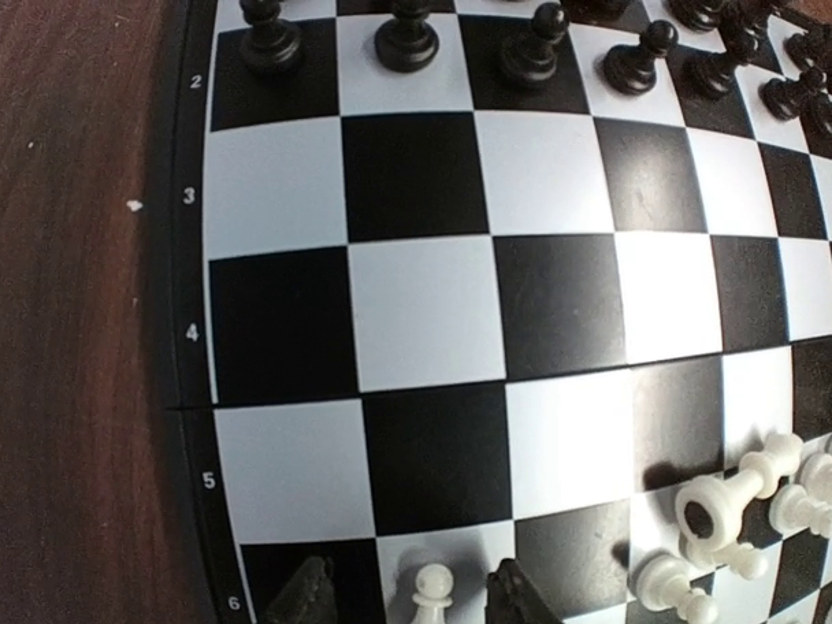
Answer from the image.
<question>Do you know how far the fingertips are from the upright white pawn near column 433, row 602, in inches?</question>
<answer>0.3</answer>
